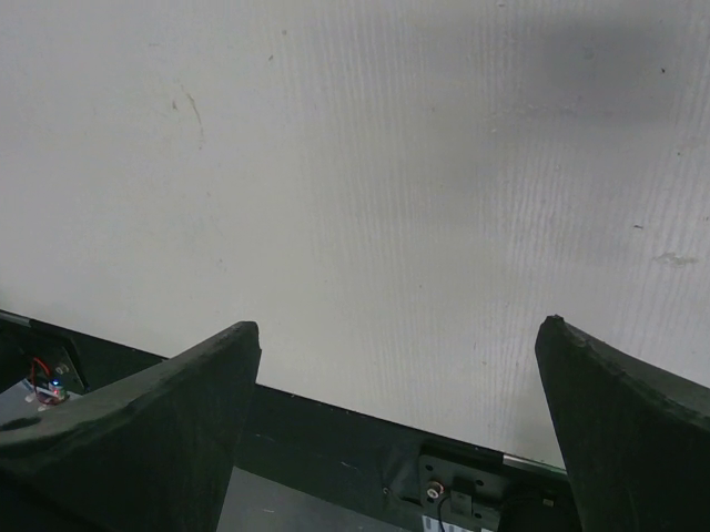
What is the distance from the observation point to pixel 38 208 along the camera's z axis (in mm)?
456

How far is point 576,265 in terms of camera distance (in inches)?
9.60

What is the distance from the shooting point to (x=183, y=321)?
1.424ft

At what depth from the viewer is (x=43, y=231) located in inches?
18.47

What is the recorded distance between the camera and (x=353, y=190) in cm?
28.8

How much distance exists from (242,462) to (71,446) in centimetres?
48.1

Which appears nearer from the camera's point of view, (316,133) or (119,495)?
(119,495)

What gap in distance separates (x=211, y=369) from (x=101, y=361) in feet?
1.622

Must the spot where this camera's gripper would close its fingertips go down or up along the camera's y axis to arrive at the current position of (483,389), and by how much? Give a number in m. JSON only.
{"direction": "down", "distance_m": 0.063}

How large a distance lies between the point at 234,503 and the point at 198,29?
49.9 centimetres

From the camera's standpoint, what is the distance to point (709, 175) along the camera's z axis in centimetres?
19.7

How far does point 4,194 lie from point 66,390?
0.835 feet

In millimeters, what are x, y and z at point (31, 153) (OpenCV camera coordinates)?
(-265, -93, 421)

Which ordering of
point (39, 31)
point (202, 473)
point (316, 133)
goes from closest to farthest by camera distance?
point (202, 473), point (316, 133), point (39, 31)

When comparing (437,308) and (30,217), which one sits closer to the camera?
(437,308)

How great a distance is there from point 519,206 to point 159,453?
207 mm

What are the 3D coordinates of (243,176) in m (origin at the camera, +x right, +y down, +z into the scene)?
(-0.072, -0.059, 0.324)

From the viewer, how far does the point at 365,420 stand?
384 mm

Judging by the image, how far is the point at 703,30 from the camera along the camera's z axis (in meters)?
0.176

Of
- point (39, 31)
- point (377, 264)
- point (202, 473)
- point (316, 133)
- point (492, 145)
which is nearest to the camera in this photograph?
point (202, 473)

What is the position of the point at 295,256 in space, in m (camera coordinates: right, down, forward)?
(-0.040, -0.006, 0.335)

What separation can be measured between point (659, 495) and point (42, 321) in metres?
0.624

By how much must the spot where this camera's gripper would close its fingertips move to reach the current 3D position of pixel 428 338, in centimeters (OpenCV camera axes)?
(3.6, 2.9, 16.5)

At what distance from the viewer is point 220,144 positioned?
321 millimetres

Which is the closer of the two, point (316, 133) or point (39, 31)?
point (316, 133)

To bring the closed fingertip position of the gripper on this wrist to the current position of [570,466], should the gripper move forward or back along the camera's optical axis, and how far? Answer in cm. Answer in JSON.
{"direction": "back", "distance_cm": 3.2}

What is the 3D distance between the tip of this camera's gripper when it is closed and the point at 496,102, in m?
0.137
